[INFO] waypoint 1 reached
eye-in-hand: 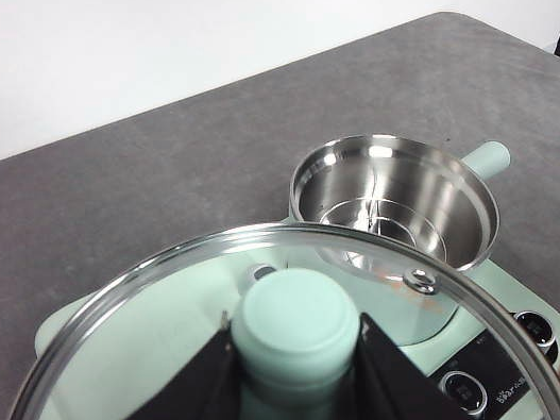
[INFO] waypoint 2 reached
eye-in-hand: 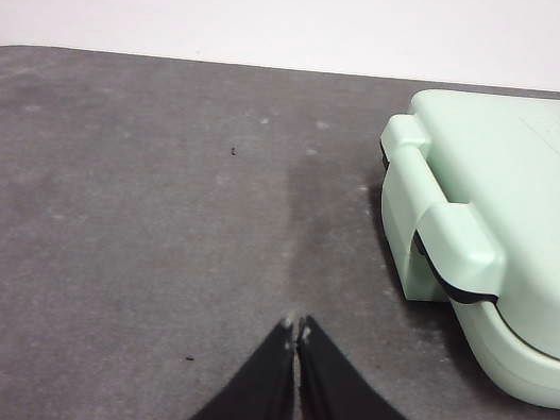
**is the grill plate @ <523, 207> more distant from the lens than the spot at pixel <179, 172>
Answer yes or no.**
No.

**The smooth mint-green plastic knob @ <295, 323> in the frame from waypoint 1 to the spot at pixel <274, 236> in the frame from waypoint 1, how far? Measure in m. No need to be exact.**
0.08

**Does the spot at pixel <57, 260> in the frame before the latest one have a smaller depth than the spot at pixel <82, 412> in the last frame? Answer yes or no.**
No.

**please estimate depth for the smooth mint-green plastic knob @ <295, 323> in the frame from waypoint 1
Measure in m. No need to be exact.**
0.11

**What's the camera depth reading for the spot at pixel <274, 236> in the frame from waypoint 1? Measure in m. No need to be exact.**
0.19

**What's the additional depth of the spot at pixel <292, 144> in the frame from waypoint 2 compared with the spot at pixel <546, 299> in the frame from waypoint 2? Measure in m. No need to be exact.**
0.29

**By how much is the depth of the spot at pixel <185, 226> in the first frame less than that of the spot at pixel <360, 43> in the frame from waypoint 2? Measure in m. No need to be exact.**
0.16

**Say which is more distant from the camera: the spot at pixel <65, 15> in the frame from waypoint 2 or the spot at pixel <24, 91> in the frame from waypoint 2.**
spot at pixel <65, 15> in the frame from waypoint 2

